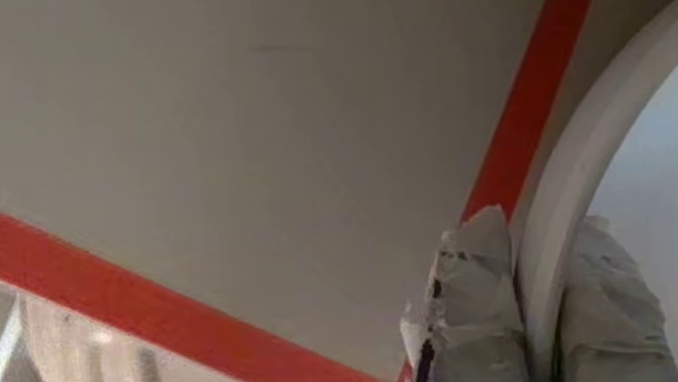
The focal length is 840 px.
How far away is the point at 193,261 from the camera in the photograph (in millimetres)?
138

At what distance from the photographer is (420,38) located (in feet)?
0.512

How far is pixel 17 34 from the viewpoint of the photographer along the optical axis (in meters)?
0.134

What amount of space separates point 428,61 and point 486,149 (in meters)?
0.019

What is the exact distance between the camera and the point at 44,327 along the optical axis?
0.774 feet

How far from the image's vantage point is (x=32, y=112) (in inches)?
5.26

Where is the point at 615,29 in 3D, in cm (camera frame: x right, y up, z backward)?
(5.8, 3.4, -17.2)

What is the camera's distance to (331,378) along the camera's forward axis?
0.468ft

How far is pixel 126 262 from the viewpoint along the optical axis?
5.32 inches

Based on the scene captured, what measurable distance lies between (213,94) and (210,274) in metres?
0.029

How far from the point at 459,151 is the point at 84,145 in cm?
6.4

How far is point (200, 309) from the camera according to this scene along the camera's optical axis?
0.138m

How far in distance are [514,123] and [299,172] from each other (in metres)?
0.044

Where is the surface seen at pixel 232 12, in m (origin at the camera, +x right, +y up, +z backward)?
(-0.017, 0.029, -0.145)

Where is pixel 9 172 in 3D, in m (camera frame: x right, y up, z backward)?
(-0.047, 0.002, -0.132)

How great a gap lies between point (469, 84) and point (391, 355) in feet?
0.172

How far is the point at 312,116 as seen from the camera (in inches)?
5.80
